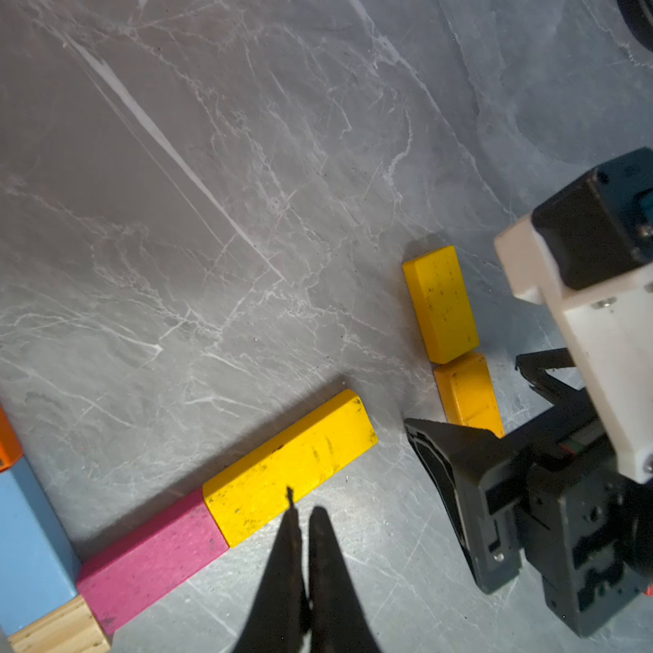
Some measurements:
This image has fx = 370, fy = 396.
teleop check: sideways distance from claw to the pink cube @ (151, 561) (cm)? Best guess: 7.3 cm to the left.
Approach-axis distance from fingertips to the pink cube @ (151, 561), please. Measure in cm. Something like 4.2 cm.
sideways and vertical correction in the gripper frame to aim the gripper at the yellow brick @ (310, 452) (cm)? You'd move 0.1 cm to the right and 5.6 cm down.
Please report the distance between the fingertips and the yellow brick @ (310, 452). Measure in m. About 0.097 m from the yellow brick @ (310, 452).
